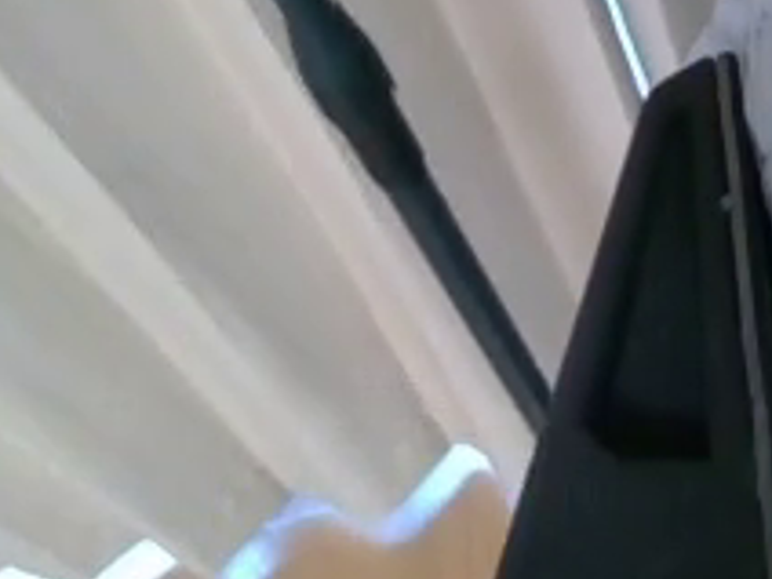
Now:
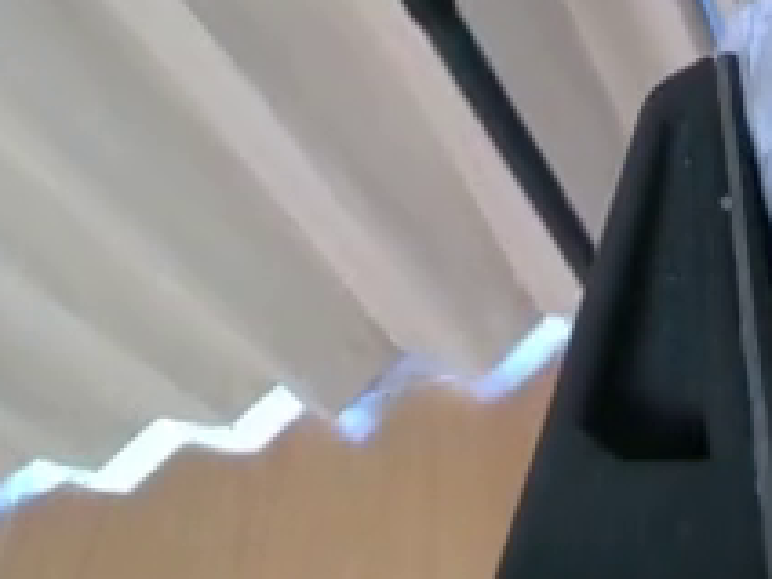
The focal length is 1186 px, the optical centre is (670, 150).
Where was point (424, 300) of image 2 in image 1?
[320, 430]
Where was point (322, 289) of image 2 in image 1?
[203, 424]
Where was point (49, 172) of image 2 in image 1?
out of view
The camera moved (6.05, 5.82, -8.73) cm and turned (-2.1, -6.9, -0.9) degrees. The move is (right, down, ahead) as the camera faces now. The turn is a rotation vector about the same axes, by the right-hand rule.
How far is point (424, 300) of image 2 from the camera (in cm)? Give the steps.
Match in image 1: (320, 430)
Lens distortion: small
With the camera's turn undone = (320, 430) rotated by (2.1, 6.9, 0.9) degrees = (469, 373)
Disparity in y = 373 - 300 = 73 px
Pixels from centre = 373 - 150 = 223 px
Depth = (focal length × move down - pixels from centre × move ahead) / disparity = (1186 × 5.82 - 223 × (-8.73)) / 73 = (6902.52 - (-1946.79)) / 73 = 8849.31 / 73 = 121.2 cm
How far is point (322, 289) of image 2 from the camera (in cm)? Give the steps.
Match in image 1: (203, 424)
Lens distortion: small
With the camera's turn undone = (203, 424) rotated by (2.1, 6.9, 0.9) degrees = (360, 363)
Disparity in y = 363 - 289 = 74 px
Pixels from centre = 363 - 150 = 213 px
Depth = (focal length × move down - pixels from centre × move ahead) / disparity = (1186 × 5.82 - 213 × (-8.73)) / 74 = (6902.52 - (-1859.49)) / 74 = 8762.01 / 74 = 118.4 cm
